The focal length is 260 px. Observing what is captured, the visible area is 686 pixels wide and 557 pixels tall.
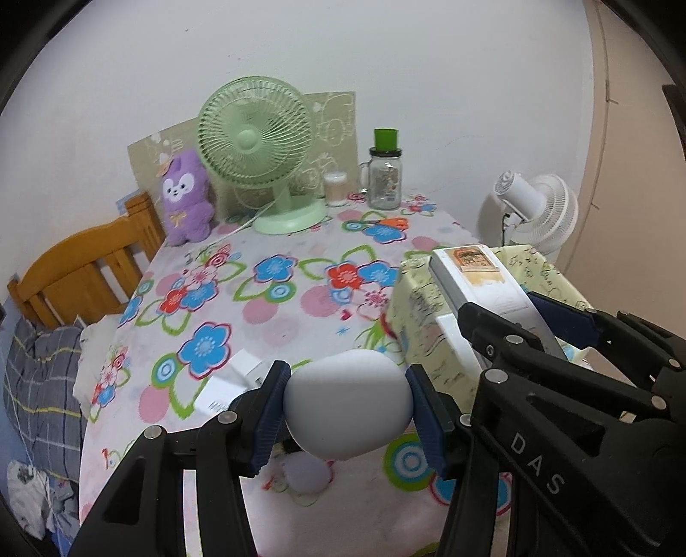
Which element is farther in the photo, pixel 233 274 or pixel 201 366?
pixel 233 274

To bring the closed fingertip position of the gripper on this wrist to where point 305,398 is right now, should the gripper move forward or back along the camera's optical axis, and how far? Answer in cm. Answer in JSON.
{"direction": "back", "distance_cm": 3.3}

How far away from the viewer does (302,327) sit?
0.332 m

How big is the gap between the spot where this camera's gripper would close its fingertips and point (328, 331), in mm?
197

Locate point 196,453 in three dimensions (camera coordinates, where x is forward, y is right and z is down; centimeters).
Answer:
(6.0, -4.5, 4.6)

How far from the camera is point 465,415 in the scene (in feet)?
0.236

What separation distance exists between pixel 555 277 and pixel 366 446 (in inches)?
11.61

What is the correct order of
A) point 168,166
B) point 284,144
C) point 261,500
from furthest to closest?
1. point 168,166
2. point 284,144
3. point 261,500

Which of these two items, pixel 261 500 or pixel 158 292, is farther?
pixel 158 292

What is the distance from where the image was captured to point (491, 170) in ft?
2.294

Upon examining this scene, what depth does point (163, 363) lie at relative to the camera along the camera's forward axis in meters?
0.293

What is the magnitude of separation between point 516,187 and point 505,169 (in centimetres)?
19.8

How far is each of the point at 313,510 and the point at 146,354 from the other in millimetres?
314

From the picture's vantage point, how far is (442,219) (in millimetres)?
541

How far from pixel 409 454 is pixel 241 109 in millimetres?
512

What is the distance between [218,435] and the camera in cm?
6.3

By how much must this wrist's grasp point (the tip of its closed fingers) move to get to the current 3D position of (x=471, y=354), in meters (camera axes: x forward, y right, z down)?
(0.039, 0.089, 0.004)

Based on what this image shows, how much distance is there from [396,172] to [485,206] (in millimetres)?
467

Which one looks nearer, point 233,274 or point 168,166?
point 233,274

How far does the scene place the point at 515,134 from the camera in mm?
615

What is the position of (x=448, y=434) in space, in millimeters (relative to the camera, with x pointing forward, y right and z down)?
(66, 30, 39)

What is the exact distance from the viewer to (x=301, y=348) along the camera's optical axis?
308 millimetres

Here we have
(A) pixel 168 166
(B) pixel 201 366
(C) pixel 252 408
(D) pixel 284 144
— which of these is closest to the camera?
(C) pixel 252 408

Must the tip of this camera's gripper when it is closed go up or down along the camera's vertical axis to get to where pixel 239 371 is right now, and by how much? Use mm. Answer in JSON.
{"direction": "down", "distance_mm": 35}

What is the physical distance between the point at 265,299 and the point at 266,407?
1.016ft

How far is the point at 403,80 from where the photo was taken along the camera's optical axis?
0.485 meters

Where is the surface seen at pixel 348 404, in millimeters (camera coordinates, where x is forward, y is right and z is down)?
(95, 1, 40)
